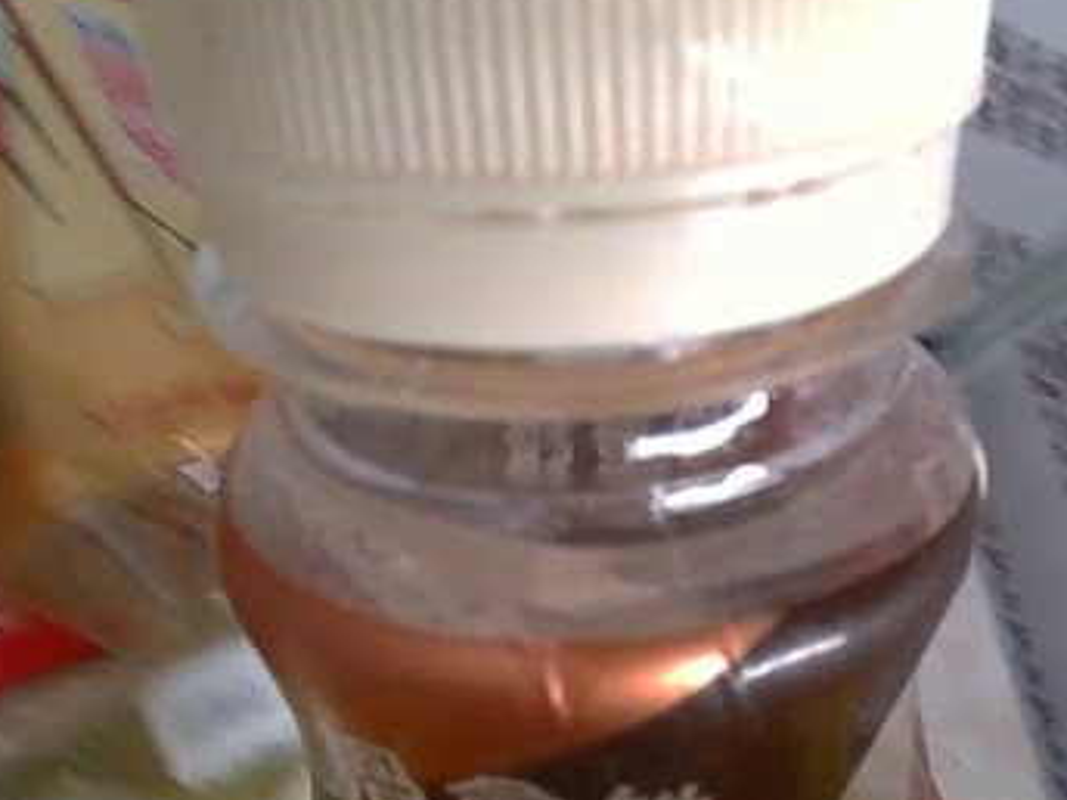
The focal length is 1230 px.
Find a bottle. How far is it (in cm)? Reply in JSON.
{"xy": [566, 125], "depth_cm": 5.2}
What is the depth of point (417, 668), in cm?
6.0
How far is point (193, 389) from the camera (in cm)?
20.0
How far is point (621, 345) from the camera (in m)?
0.057
